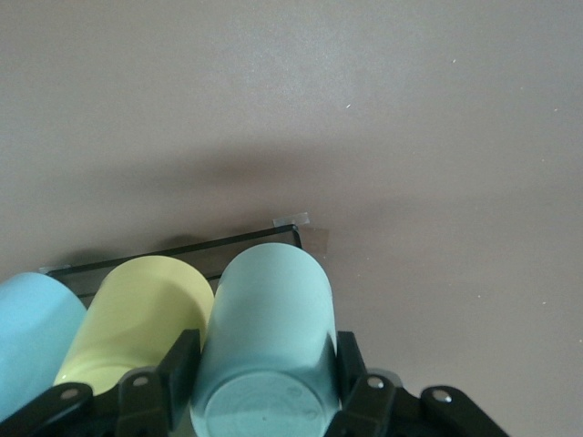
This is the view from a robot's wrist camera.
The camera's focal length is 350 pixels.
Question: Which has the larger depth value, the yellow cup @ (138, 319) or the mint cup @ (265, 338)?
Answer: yellow cup

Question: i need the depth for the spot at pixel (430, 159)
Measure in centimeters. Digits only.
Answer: 29.5

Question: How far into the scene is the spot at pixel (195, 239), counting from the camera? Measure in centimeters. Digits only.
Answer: 30.3

